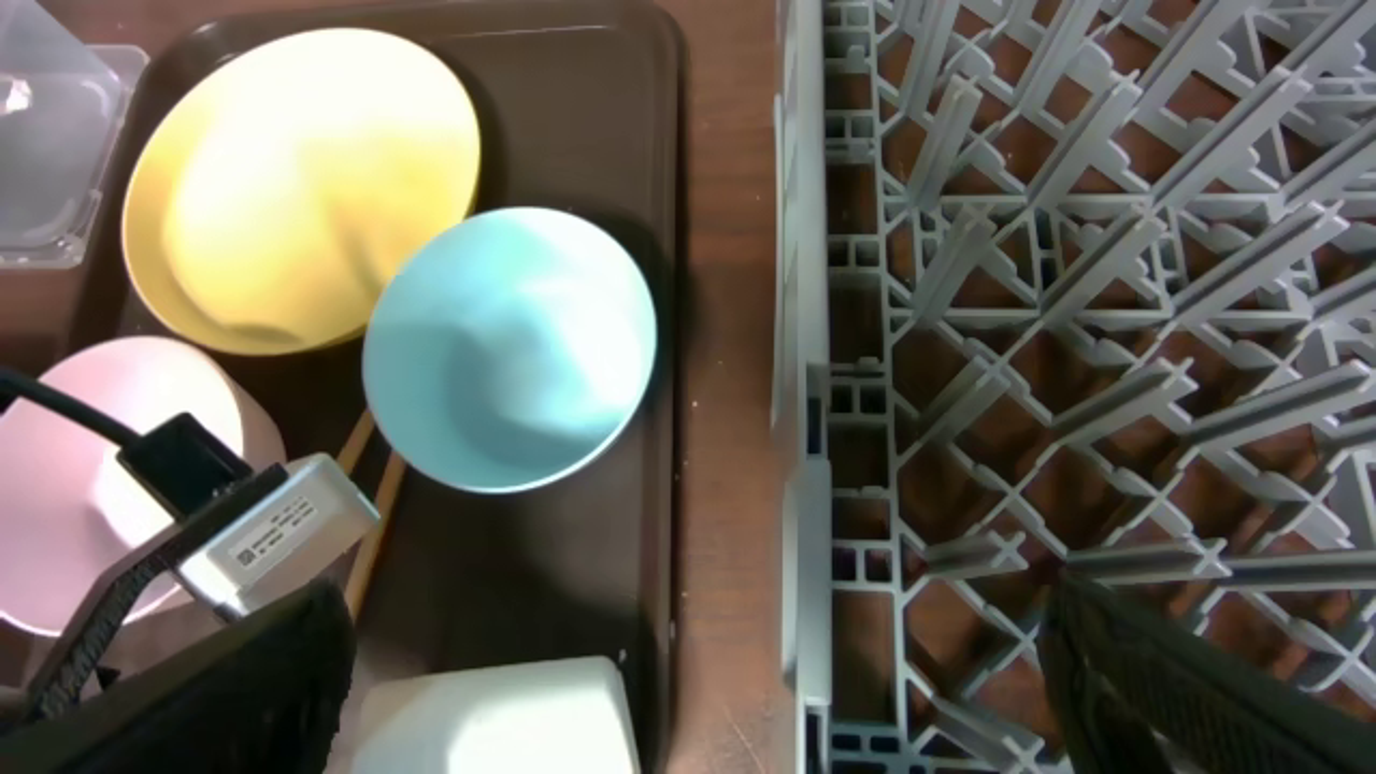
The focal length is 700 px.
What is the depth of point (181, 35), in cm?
39.4
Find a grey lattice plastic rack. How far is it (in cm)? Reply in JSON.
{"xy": [1078, 342], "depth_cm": 29.1}
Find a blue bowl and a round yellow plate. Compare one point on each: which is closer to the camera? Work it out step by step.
Blue bowl: at (508, 345), depth ≈ 31.8 cm
Round yellow plate: at (308, 168), depth ≈ 36.5 cm
Compare the depths: 31.8 < 36.5
Closer to the camera: blue bowl
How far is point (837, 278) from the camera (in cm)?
30.7
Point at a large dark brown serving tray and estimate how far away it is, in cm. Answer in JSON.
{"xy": [523, 577], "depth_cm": 29.4}
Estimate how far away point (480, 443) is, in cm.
30.2
